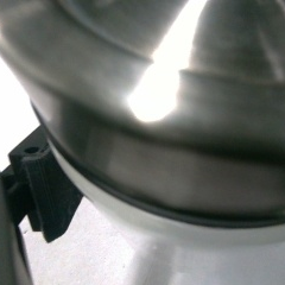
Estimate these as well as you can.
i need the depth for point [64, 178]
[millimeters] 88 millimeters
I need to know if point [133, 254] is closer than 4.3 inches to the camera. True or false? false
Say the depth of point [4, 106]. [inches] 9.3 inches
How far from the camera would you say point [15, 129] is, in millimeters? 222 millimeters
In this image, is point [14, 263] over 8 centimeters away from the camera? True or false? false
